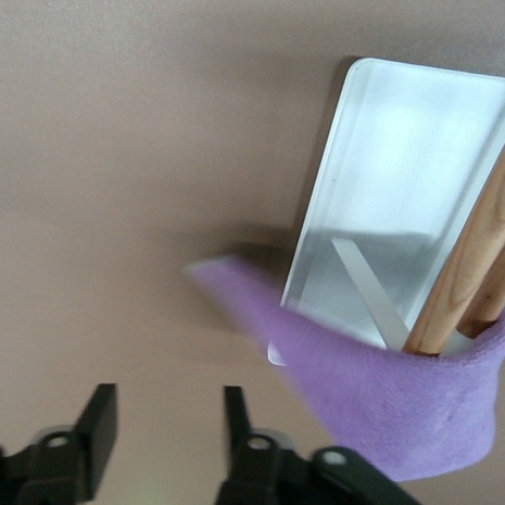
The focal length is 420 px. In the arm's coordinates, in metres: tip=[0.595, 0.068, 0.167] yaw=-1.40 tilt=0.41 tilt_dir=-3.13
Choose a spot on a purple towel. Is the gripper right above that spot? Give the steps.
Purple towel: pixel (415, 415)
Spot straight below the gripper: (196, 240)
Offset right in the picture ~ 0.115 m
Offset up in the picture ~ -0.030 m
Picture right, in the arm's axes = (cos(yaw), sin(yaw)) = (cos(-1.40), sin(-1.40)) = (0.170, -0.985)
Picture up, in the arm's axes = (-sin(yaw), cos(yaw)) = (0.985, 0.170)
Move = offset right * picture right + offset up * picture up = 0.115 * (0.170, -0.985) + (-0.030) * (0.985, 0.170) = (-0.010, -0.118) m
Target = tip + move = (0.595, 0.068) + (-0.010, -0.118) = (0.585, -0.050) m
Length of the move = sqrt((-0.010)**2 + (-0.118)**2) = 0.118 m
Lined up (within 0.02 m)? 0.118 >= 0.02, so no
